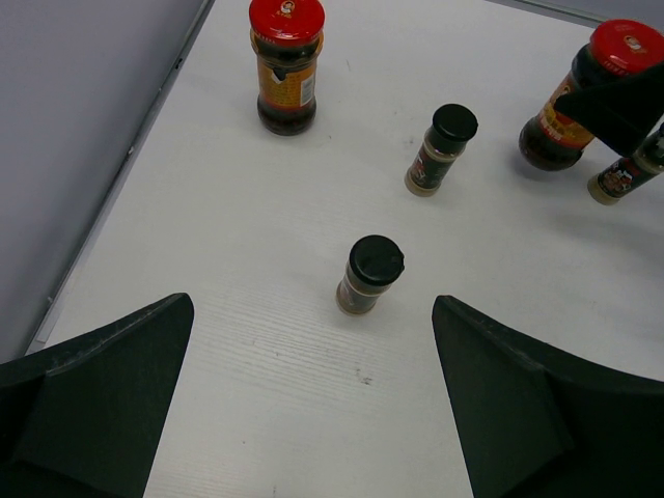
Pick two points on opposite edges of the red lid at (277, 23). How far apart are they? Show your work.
Physical size ≈ 6.1 cm
Edges: (251, 23), (323, 23)
Apparent size = 323 - 251 = 72 px
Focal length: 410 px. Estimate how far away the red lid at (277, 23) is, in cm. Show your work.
Distance from the camera = focal length · physical size / apparent size = 410 · 6.1 / 72 = 34.7 cm
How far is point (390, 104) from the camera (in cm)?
49.2
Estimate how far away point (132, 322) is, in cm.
11.0
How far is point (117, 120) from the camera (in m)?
0.450
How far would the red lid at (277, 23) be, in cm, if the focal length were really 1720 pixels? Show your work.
Distance from the camera = focal length · physical size / apparent size = 1720 · 6.1 / 72 = 145.7 cm
